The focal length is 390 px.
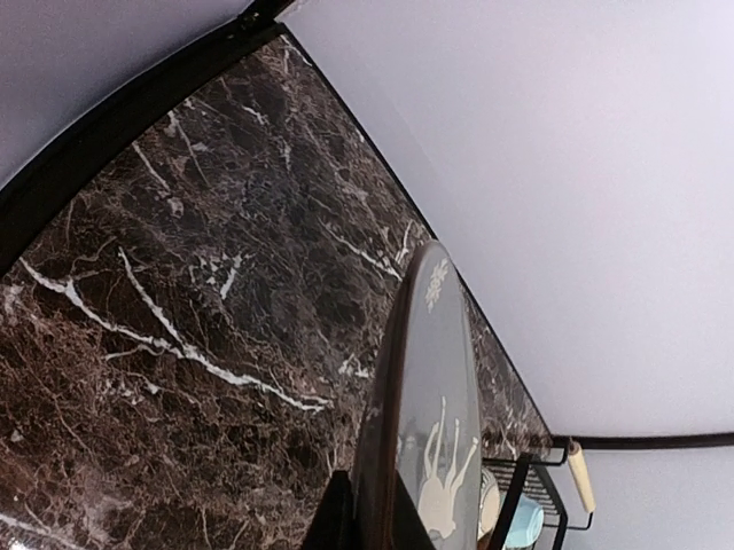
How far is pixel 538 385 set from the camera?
78.8 centimetres

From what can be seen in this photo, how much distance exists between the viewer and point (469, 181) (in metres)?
0.476

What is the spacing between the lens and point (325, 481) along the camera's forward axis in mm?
343

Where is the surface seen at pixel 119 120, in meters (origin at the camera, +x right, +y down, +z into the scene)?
(-0.187, -0.122, 0.255)

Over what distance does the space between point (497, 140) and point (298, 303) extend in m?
0.289

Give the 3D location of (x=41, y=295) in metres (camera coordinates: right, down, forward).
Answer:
(-0.200, 0.012, 0.194)

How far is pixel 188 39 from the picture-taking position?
1.025ft

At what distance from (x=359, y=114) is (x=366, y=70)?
0.060m

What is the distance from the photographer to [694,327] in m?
0.482

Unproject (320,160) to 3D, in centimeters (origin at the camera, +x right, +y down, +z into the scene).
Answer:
(-3.8, -11.9, 39.4)

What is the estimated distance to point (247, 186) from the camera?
325 mm

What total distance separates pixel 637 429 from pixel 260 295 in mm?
1002

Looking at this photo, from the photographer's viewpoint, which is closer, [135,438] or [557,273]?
[135,438]

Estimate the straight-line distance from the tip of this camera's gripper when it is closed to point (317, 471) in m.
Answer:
0.281

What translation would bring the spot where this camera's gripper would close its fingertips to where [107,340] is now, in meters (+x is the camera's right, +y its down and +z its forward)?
(-0.169, -0.011, 0.131)

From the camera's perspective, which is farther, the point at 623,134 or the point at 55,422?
the point at 623,134

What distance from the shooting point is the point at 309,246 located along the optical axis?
36.9 cm

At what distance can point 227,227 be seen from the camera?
30.7 centimetres

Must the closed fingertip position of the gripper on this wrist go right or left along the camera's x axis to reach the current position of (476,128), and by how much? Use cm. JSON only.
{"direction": "right", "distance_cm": 13.5}

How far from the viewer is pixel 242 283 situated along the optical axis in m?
0.311

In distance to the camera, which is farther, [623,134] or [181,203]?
[623,134]

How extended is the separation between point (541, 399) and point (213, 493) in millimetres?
797

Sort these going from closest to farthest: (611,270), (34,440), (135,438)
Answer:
(34,440), (135,438), (611,270)

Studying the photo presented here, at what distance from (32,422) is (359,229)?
354 millimetres

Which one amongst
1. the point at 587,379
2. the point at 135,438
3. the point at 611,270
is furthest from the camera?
the point at 587,379

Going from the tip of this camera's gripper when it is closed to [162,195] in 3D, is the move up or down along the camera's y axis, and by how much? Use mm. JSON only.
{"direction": "up", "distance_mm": 115}

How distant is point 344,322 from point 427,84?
0.906 feet
